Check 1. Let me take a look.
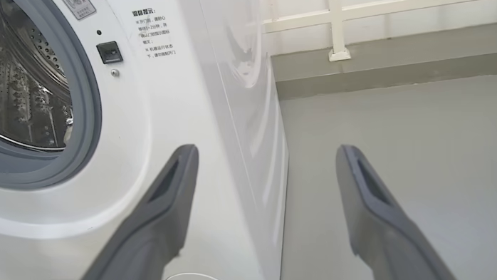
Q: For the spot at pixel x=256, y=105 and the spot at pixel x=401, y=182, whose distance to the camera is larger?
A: spot at pixel x=401, y=182
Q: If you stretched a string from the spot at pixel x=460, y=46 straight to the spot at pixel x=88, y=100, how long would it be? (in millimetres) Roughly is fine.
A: 1032
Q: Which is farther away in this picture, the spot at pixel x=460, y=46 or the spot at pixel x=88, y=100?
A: spot at pixel x=460, y=46
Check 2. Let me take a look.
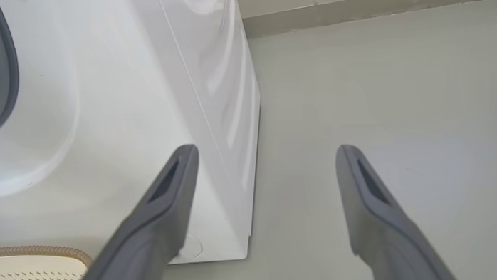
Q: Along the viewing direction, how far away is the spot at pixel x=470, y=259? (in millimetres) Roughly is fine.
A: 450
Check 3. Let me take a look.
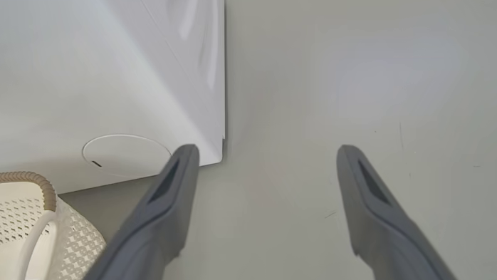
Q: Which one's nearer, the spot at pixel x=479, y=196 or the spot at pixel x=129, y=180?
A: spot at pixel x=479, y=196
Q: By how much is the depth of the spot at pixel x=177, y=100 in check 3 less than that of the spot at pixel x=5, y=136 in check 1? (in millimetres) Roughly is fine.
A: 212
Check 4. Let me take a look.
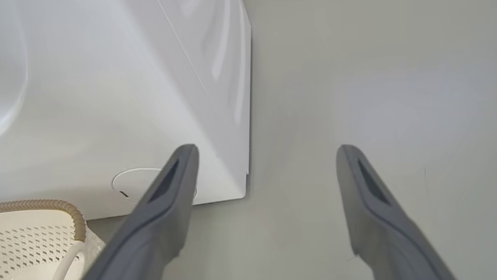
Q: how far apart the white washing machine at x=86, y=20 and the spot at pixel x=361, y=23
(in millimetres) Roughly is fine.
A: 520
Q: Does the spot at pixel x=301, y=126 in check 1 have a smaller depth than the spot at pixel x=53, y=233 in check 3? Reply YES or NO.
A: NO
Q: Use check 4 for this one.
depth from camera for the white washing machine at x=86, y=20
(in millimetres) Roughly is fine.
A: 256
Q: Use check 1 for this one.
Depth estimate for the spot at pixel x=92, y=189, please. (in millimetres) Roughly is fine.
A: 475
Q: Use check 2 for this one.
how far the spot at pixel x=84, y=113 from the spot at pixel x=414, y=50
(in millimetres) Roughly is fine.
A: 728
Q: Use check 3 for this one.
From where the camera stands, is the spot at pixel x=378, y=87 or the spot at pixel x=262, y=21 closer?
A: spot at pixel x=378, y=87
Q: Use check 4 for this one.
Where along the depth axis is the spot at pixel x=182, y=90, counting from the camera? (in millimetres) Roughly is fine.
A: 336
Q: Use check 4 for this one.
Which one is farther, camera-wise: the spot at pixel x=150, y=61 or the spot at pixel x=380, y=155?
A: spot at pixel x=380, y=155
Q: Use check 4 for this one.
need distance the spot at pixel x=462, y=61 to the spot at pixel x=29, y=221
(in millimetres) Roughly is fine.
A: 649
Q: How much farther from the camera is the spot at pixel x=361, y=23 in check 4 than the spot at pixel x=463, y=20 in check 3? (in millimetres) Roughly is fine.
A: 152
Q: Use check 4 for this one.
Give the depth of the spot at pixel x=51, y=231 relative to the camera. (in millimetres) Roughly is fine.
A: 475
